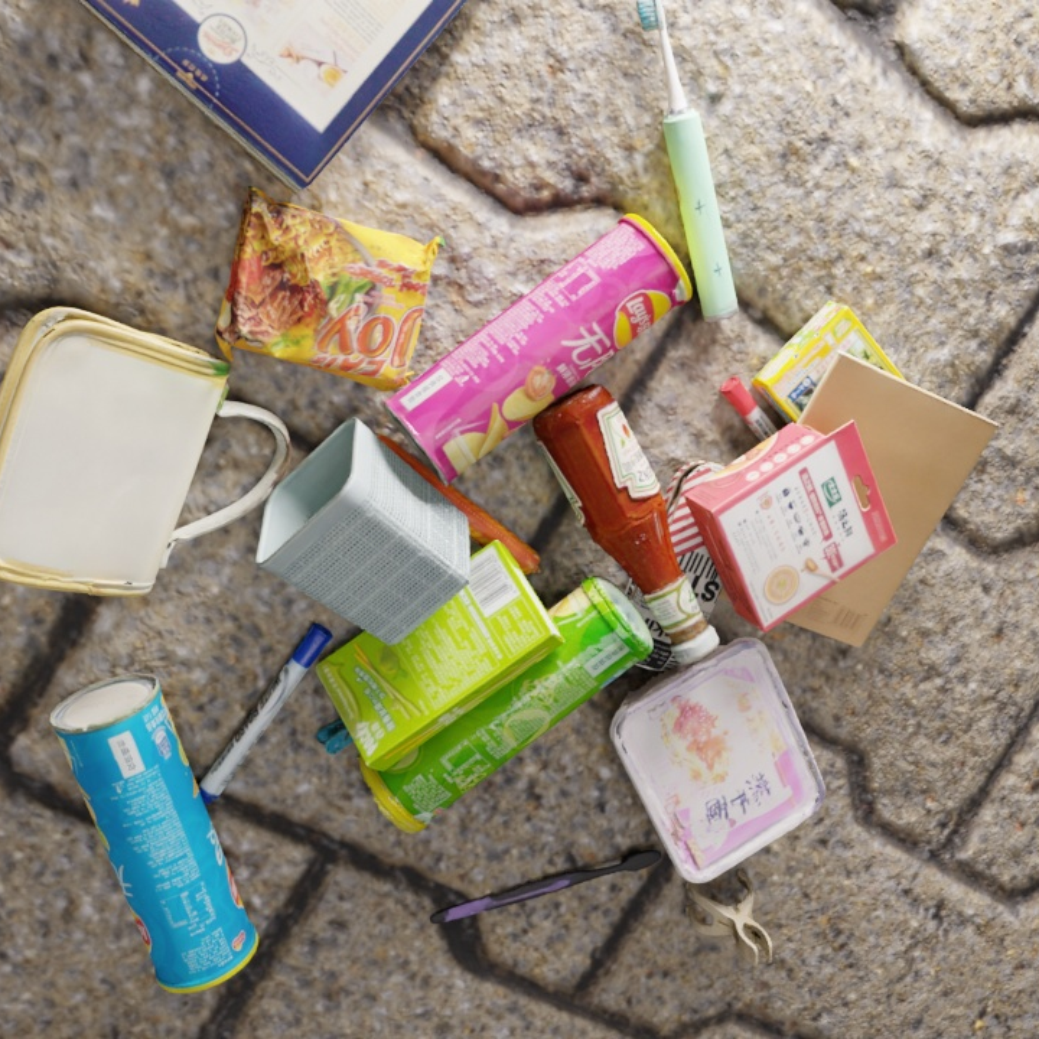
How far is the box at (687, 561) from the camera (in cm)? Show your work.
Opposite edges: (722, 465), (640, 667)
Physical size across the view ≈ 16.2 cm
Size in pixels = √((722 - 640)² + (667 - 465)²) = 218 px
Focal length ≈ 1320 px
Depth = focal length · physical size / size in pixels = 1320 · 16.2 / 218 = 98.1 cm
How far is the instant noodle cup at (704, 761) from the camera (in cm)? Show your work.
Opposite edges: (679, 668), (767, 846)
Physical size across the view ≈ 15.4 cm
Size in pixels = √((767 - 679)² + (846 - 668)²) = 199 px
Depth = focal length · physical size / size in pixels = 1320 · 15.4 / 199 = 102.2 cm
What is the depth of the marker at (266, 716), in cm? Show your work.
Opposite edges: (325, 626), (203, 798)
Physical size across the view ≈ 14.6 cm
Size in pixels = √((325 - 203)² + (798 - 626)²) = 211 px
Depth = focal length · physical size / size in pixels = 1320 · 14.6 / 211 = 91.3 cm
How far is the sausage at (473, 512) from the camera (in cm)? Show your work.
Opposite edges: (377, 435), (539, 564)
Physical size across the view ≈ 14.5 cm
Size in pixels = √((539 - 377)² + (564 - 435)²) = 207 px
Depth = focal length · physical size / size in pixels = 1320 · 14.5 / 207 = 92.5 cm
